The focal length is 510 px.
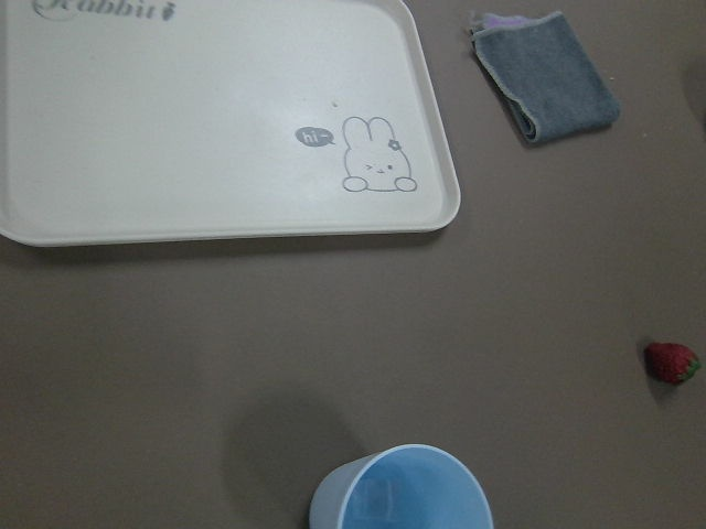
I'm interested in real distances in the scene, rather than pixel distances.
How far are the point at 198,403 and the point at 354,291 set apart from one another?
0.395 ft

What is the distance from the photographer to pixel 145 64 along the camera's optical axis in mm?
342

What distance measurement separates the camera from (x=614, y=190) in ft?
1.537

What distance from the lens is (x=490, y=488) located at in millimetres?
332

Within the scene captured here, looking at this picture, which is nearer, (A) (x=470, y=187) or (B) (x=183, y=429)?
(B) (x=183, y=429)

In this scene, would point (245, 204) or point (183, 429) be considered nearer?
point (183, 429)

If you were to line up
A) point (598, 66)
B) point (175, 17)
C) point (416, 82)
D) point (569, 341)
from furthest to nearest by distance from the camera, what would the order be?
point (598, 66) → point (416, 82) → point (569, 341) → point (175, 17)

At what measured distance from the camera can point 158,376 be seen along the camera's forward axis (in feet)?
0.933

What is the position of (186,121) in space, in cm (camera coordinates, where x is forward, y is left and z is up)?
(34.0, 11.0, 9.7)

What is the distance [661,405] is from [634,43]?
1.288 ft

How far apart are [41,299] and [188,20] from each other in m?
0.218

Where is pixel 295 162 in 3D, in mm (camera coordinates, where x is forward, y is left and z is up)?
(359, 41, 73)

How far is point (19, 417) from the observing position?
0.841 ft

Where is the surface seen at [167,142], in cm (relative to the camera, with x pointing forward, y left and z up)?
(33.0, 12.0, 8.0)

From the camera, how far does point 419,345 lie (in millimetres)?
348

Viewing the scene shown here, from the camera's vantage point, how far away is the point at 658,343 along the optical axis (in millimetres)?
415

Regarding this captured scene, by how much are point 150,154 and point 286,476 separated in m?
0.213

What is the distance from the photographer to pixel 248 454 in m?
0.288

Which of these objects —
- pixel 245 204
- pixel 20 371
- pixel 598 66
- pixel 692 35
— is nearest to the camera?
pixel 20 371

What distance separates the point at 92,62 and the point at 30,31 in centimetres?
4.0

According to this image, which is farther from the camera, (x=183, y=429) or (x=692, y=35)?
(x=692, y=35)

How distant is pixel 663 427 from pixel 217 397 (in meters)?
0.340

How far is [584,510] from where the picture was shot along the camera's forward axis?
0.350 meters
